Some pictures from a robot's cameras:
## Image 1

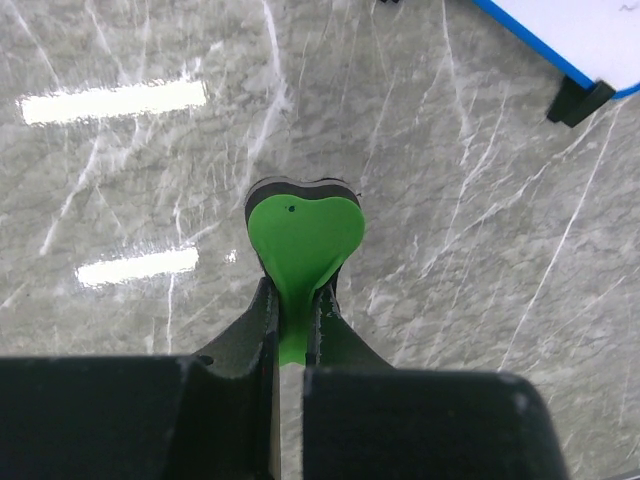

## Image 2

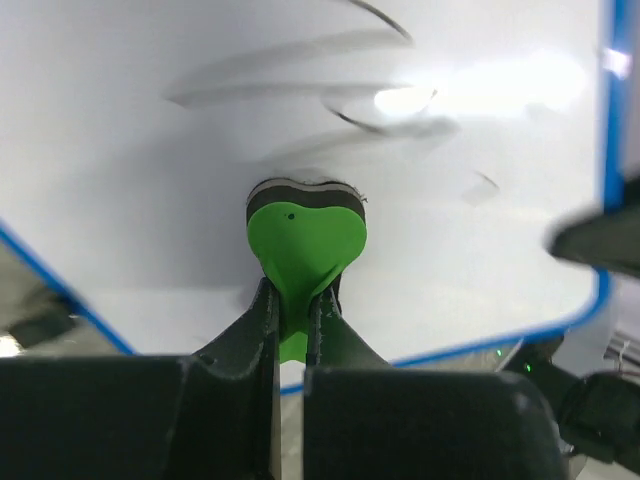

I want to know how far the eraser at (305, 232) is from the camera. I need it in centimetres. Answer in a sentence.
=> The eraser at (305, 232) appears at a camera distance of 11.8 cm.
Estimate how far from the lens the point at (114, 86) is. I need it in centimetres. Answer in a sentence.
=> In camera coordinates, the point at (114, 86) has a depth of 12.1 cm.
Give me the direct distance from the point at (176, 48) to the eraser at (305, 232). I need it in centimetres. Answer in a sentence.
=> The segment joining the point at (176, 48) and the eraser at (305, 232) has a length of 6.7 cm.
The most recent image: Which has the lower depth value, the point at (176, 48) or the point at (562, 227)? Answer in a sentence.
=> Of the two, the point at (176, 48) and the point at (562, 227), the one nearest the camera is the point at (176, 48).
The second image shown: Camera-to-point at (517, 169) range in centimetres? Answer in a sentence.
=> The estimated depth of the point at (517, 169) from the camera is 12.7 cm.
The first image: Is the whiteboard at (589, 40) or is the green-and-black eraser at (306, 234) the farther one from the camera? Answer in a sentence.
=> Of the whiteboard at (589, 40) and the green-and-black eraser at (306, 234), the more remote from the camera is the whiteboard.
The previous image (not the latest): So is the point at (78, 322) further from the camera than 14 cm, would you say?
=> Yes
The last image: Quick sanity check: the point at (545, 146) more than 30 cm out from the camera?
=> No
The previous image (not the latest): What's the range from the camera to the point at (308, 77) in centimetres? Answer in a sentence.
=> The camera sees the point at (308, 77) at a depth of 23.8 cm.
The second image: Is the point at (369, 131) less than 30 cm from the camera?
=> Yes
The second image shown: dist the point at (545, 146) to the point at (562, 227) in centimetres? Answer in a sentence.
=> The Euclidean distance from the point at (545, 146) to the point at (562, 227) measures 3.2 cm.
